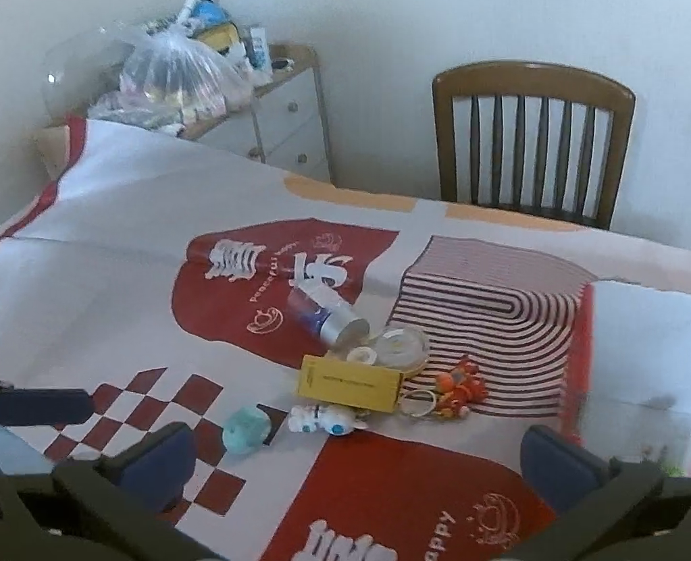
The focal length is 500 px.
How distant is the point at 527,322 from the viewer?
0.410m

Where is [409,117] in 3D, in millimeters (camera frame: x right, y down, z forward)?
(157, -407, 1203)

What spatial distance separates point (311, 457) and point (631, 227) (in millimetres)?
1099

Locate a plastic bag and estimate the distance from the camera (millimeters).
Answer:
[182, 73], 860 millimeters

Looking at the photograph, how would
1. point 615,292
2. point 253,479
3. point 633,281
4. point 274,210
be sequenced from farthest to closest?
point 274,210
point 633,281
point 253,479
point 615,292

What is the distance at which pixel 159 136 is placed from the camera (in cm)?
74.3

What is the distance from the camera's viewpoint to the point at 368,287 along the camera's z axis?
471mm

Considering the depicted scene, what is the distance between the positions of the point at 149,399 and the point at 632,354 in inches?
14.91

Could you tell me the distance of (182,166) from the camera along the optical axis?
74.0cm

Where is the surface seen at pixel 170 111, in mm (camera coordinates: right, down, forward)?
(-320, -312, 846)

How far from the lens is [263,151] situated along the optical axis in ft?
3.485

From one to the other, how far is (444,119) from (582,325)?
35.23 inches

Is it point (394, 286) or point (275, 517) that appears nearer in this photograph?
point (275, 517)

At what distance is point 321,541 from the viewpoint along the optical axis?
289mm

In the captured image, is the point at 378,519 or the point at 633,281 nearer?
the point at 378,519

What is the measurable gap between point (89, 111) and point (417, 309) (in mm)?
724

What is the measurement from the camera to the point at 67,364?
0.451 metres

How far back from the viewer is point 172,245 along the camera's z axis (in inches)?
22.89
